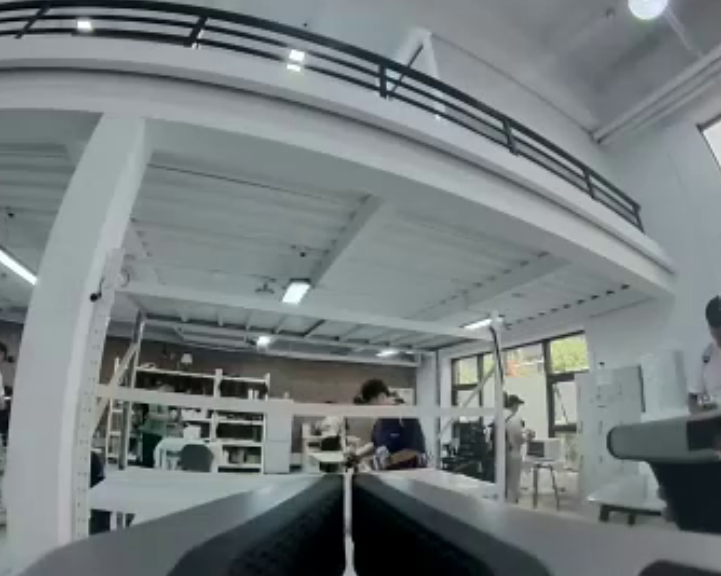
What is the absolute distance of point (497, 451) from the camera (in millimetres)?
1577

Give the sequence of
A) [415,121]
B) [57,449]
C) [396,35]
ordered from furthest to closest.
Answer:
[396,35], [415,121], [57,449]

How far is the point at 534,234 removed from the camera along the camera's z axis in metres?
2.25

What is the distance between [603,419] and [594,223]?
2611 mm

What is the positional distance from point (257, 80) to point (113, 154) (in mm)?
774

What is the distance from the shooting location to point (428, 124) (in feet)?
6.07

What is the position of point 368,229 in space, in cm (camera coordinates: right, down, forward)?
(5.8, -44.0, 243.9)

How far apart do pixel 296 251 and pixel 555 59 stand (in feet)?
13.06

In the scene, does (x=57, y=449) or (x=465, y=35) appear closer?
(x=57, y=449)

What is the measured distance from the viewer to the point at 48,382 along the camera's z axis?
0.82 m

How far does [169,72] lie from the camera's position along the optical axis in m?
1.33

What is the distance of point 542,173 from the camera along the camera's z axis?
2.22 m

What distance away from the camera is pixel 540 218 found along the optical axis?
2.19 meters

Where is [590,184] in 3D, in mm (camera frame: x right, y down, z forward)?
(2591, -1211, 3238)

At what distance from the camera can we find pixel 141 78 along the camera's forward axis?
1313 millimetres

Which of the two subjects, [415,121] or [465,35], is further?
[465,35]

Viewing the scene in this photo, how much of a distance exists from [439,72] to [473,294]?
2.67 meters

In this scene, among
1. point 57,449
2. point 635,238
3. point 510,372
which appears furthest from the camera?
point 510,372

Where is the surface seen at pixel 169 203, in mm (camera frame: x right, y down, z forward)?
(-1512, -700, 2346)

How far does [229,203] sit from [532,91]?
403.7cm

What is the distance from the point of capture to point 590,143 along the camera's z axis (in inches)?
165.68

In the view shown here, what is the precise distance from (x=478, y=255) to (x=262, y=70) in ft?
8.28

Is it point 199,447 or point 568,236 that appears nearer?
point 568,236
